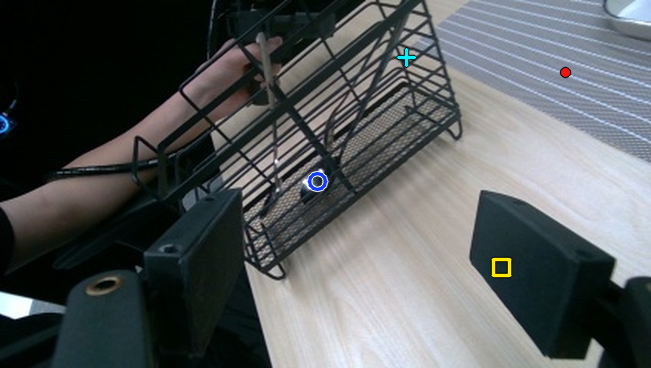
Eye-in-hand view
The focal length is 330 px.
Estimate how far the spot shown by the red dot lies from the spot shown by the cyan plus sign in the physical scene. 167 millimeters
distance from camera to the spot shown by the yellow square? 87 millimeters
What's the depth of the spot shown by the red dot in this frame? 265 millimeters
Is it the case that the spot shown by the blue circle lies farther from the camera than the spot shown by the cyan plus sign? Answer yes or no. no
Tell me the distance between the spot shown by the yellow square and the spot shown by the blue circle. 203 millimeters
